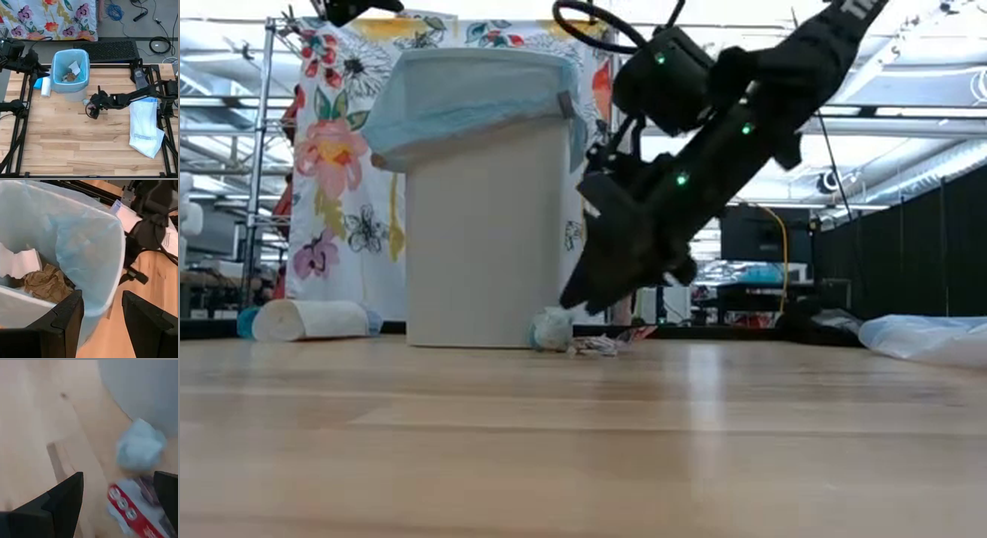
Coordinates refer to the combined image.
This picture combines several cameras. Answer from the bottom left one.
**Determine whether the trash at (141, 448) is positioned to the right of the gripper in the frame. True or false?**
True

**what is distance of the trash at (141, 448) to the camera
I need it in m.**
0.118

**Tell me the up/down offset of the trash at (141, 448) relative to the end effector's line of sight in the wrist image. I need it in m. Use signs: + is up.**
+0.015

